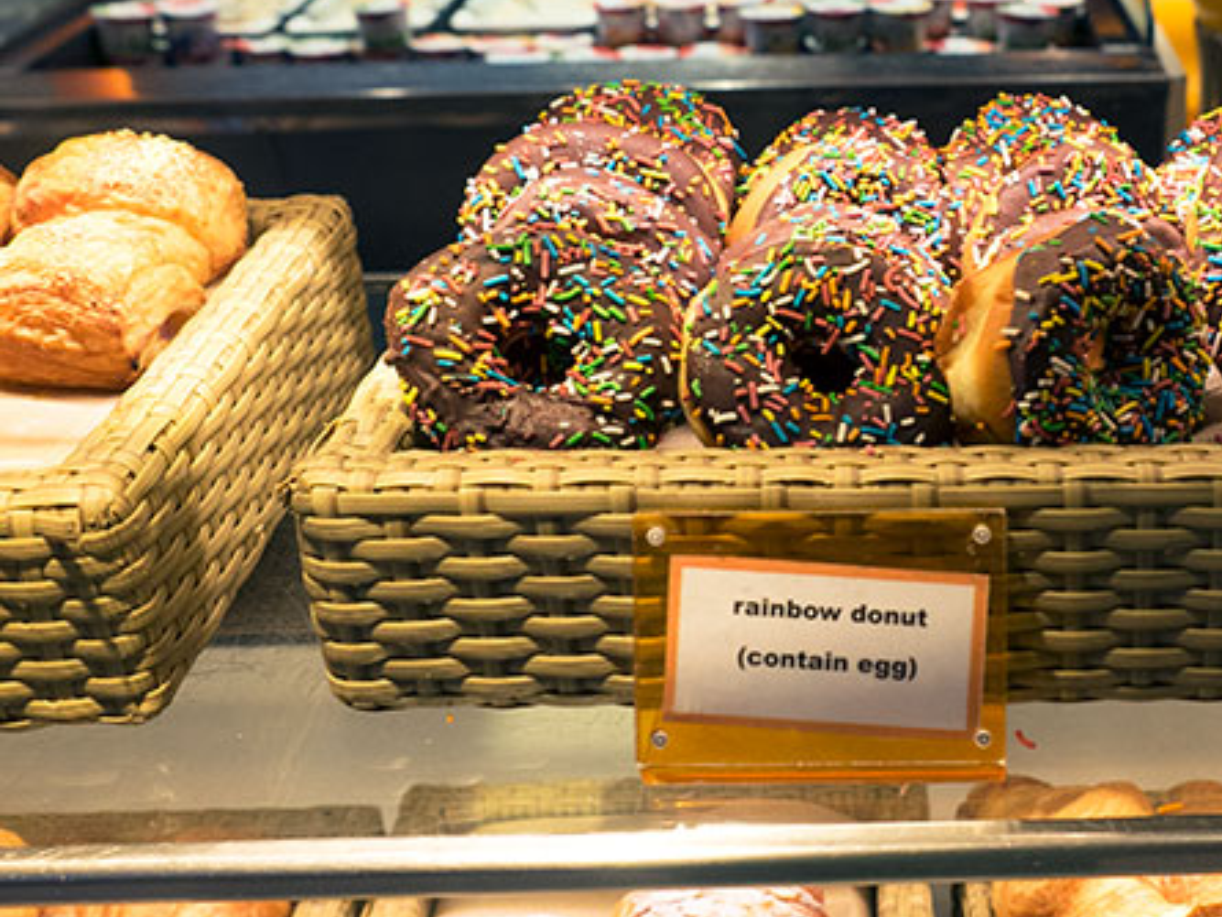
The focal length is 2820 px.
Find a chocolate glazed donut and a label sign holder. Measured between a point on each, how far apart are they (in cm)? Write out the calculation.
Chocolate glazed donut: at (536, 347), depth ≈ 87.2 cm
Label sign holder: at (819, 646), depth ≈ 81.4 cm
Offset in the image plane ≈ 12.8 cm
Depth offset = 87.2 - 81.4 = 5.8 cm
Total distance = √(offset in the image plane² + depth offset²) = √(12.8² + 5.8²) = 14.1 cm
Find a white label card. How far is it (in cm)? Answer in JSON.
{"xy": [825, 646], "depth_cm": 81.3}
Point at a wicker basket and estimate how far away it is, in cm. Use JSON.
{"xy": [1072, 550], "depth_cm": 82.7}
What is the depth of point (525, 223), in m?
0.866
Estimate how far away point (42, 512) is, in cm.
81.7
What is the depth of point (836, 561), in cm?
81.1
